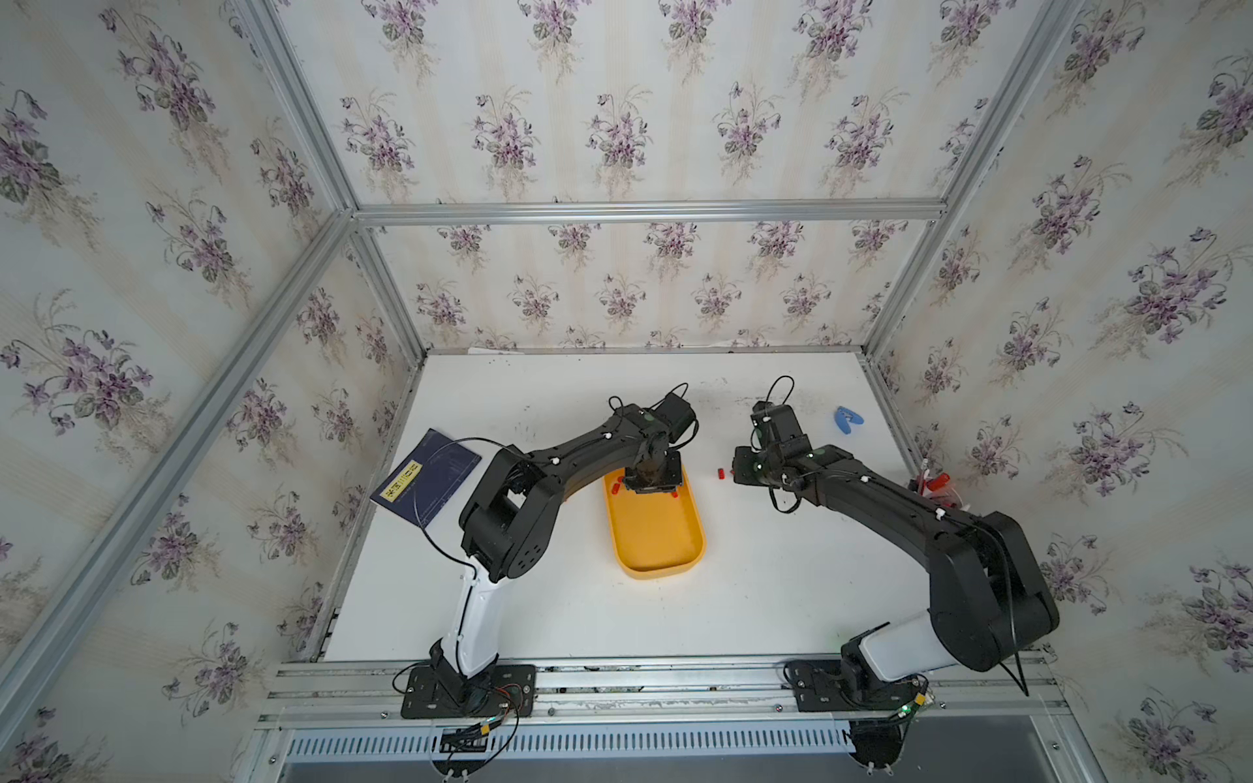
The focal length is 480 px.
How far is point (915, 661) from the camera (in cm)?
56.5
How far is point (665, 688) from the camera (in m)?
0.77
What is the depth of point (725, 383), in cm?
116.6
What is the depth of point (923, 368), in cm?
108.7
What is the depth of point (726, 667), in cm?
78.0
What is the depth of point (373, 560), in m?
0.88
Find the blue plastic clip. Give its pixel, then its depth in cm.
(844, 416), 108.2 cm
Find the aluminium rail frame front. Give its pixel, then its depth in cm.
(724, 695), 74.9 cm
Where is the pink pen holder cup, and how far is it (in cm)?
(937, 485), 86.1 cm
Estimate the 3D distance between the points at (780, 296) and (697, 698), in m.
0.87
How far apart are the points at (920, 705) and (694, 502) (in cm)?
46.2
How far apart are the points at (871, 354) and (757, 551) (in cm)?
67.8
